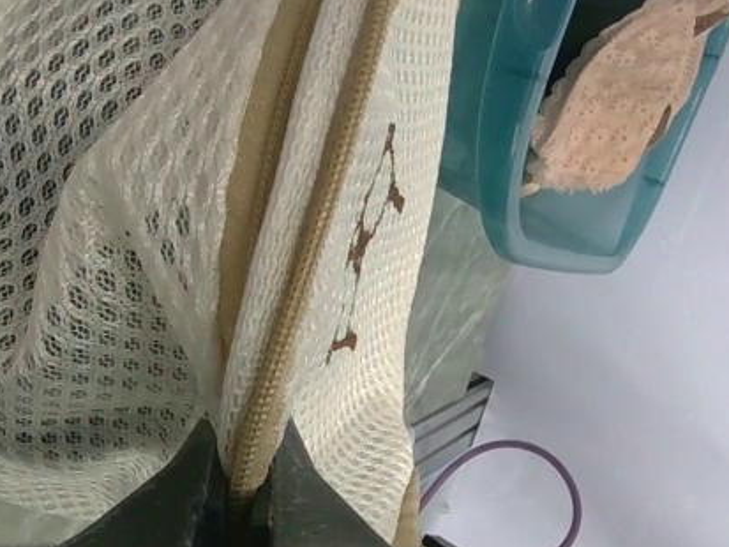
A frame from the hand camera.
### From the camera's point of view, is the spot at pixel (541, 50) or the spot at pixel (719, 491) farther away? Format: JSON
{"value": "spot at pixel (719, 491)"}

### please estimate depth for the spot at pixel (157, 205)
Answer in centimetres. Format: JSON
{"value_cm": 11.3}

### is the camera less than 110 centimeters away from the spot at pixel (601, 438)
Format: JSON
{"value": true}

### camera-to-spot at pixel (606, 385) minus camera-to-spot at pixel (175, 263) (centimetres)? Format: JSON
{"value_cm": 56.5}

